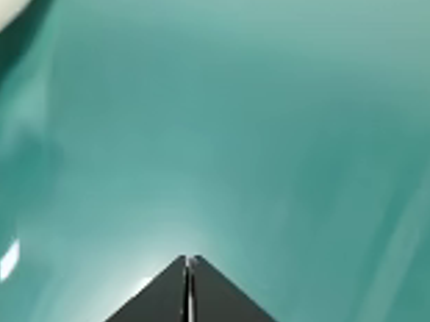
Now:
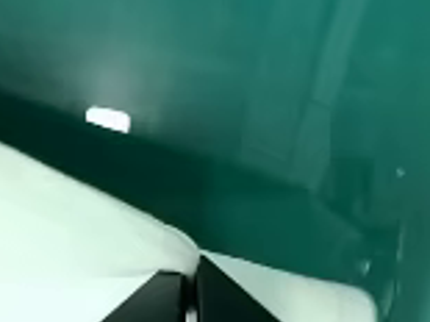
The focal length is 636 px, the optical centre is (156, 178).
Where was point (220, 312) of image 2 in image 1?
on the gripper
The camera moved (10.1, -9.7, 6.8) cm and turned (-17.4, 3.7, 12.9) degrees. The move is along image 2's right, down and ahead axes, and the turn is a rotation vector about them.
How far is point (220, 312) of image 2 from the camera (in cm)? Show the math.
In image 1: it moves with the camera, so can't triangulate
Depth by eye ≈ 13.3 cm
